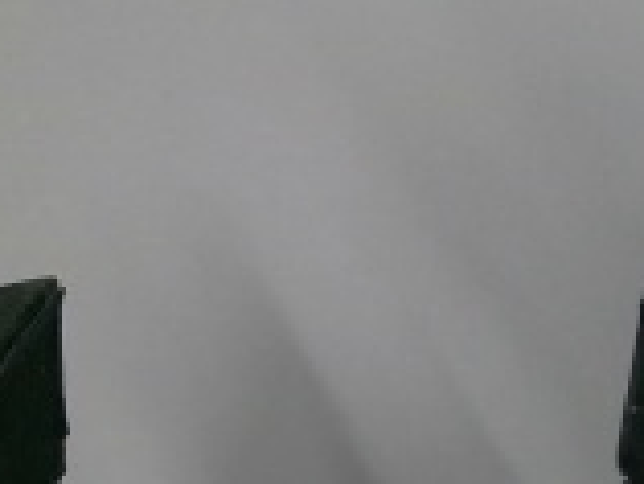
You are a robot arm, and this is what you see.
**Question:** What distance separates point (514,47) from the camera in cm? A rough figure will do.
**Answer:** About 17 cm.

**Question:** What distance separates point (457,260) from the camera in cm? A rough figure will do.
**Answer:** About 15 cm.

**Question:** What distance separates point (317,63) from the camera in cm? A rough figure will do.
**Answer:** About 17 cm.

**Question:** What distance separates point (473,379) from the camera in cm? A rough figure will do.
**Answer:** About 14 cm.

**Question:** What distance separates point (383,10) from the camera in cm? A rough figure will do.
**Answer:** About 18 cm.

